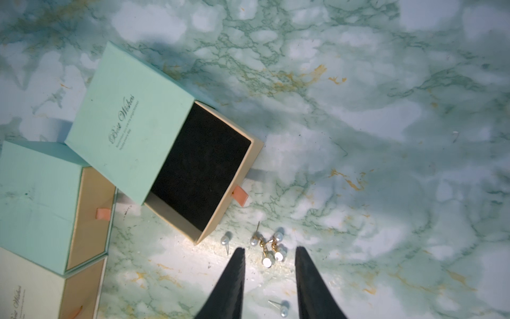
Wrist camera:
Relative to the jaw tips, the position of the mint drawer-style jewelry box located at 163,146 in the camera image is higher.
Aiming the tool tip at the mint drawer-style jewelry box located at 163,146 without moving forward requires 7.8 centimeters left and 3.4 centimeters up.
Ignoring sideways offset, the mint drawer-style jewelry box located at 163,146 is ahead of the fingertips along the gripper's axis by 6.0 centimeters.
